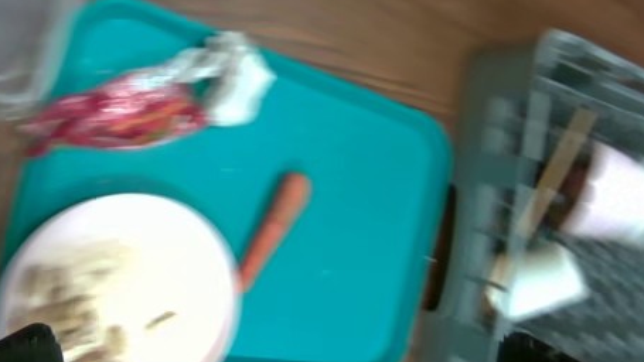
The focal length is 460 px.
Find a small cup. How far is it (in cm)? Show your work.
Position in the image: (539, 279)
Opposite edges: (486, 296), (578, 267)
Size in the image = √((578 − 486)² + (296 − 267)²) = 96 px
True size ≈ 10.6 cm
Distance = focal length × true size / size in the image = 460 × 10.6 / 96 = 50.8 cm
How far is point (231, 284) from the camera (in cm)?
41.9
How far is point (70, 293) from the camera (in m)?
0.359
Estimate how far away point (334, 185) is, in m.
0.478
